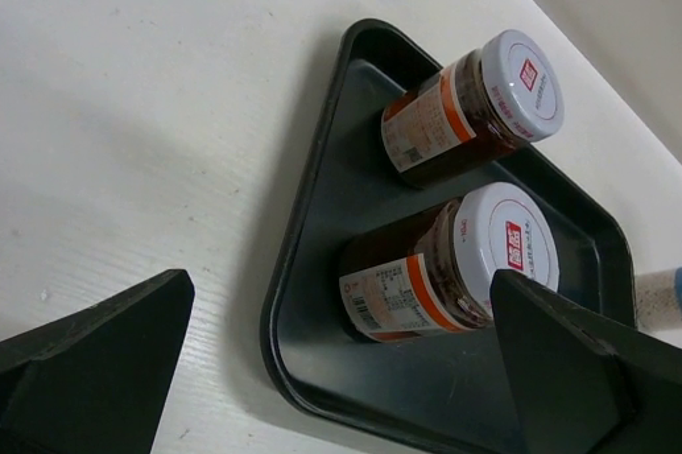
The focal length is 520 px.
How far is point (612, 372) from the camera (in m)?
0.079
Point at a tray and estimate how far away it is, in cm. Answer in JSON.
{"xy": [434, 395], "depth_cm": 29.6}
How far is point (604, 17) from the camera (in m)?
0.574
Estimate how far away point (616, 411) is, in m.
0.077
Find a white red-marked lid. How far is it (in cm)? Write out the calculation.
Pixel: (519, 78)
Edge pixels: (494, 39), (551, 134)
Size in the image = √((551 − 494)² + (134 − 39)²) = 111 px
Real size ≈ 5.7 cm
Distance = focal length × real size / size in the image = 520 × 5.7 / 111 = 26.7 cm
